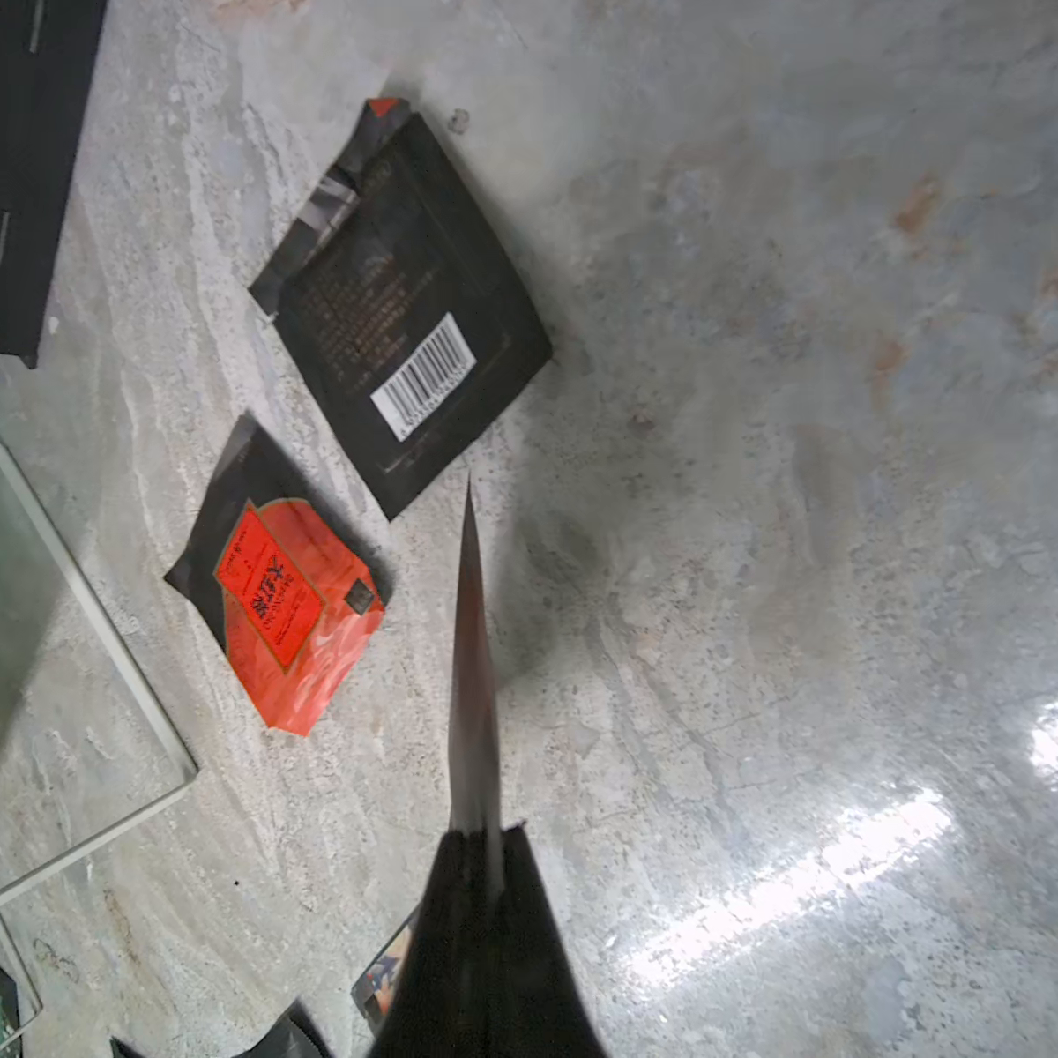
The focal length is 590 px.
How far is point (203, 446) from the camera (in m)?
0.228
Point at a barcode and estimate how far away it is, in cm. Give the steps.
Position in the image: (424, 378)
Edge pixels: (386, 420), (463, 338)
Apparent span = √((463 - 386)² + (420 - 338)²) = 112 px
Physical span ≈ 3.3 cm
Distance = focal length · physical span / apparent span = 590 · 3.3 / 112 = 17.4 cm
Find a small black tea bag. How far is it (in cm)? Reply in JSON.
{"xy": [406, 309], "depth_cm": 16.9}
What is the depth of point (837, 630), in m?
0.133
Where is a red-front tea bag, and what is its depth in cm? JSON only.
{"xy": [285, 622], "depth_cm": 21.0}
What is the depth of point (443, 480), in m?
0.178
